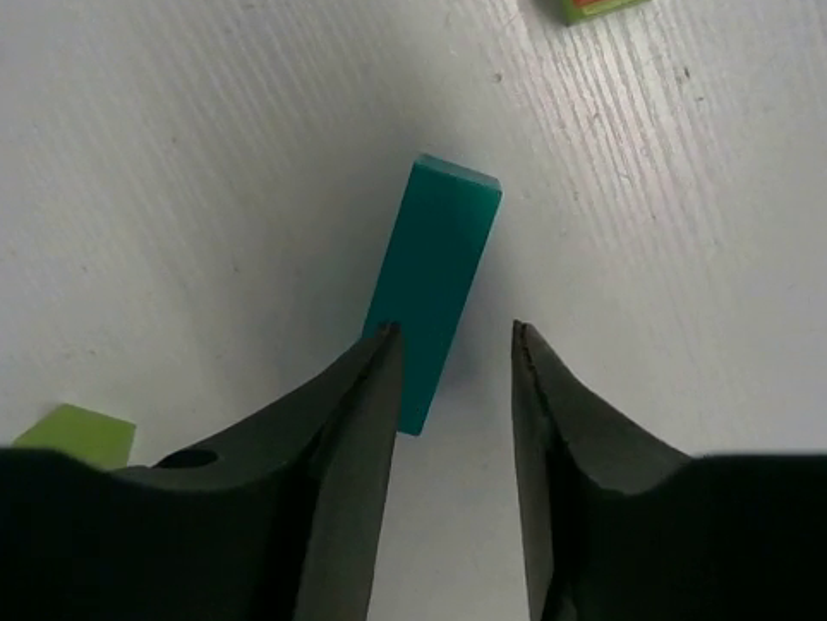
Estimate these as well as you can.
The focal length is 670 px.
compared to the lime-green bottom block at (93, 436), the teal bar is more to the right in this shot.
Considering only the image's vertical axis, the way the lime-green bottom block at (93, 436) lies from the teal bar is down.
